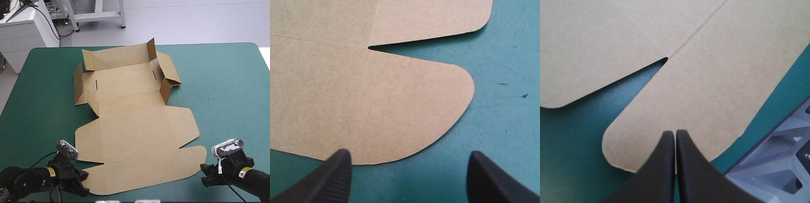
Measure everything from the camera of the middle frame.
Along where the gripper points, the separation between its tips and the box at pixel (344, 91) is 108 mm.
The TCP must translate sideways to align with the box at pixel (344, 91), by 55 mm to the left.
